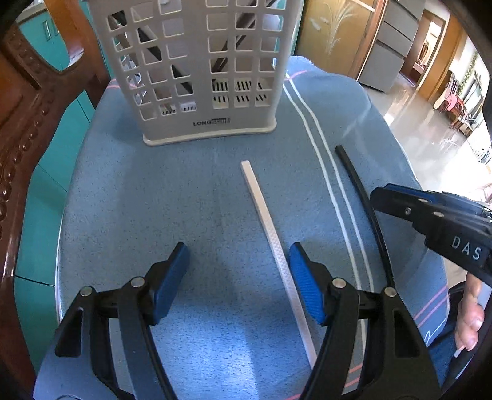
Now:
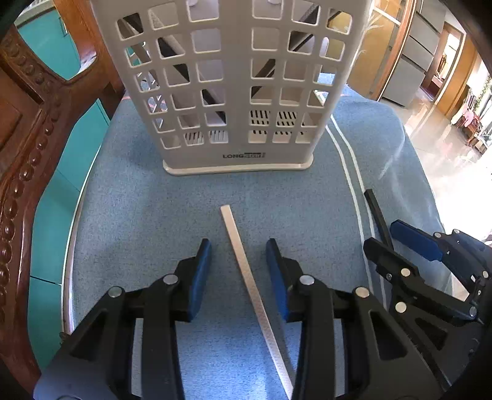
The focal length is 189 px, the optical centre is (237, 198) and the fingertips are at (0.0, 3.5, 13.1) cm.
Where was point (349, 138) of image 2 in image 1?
[311, 105]
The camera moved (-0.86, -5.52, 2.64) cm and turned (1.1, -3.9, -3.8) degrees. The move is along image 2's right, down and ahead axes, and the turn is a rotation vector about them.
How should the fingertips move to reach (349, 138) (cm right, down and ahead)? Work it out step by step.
Match in image 1: (311, 105)
Lens distortion: too large to triangulate
Depth by eye ≈ 16.7 cm
Right of the camera ≈ 11.8 cm
Down from the camera ≈ -6.3 cm
From the fingertips = (right, down, depth) - fingertips = (11.8, -6.3, 16.7) - (0.0, 3.5, 13.1) = (11.8, -9.8, 3.6) cm
Would the fingertips close on that exact spot? no
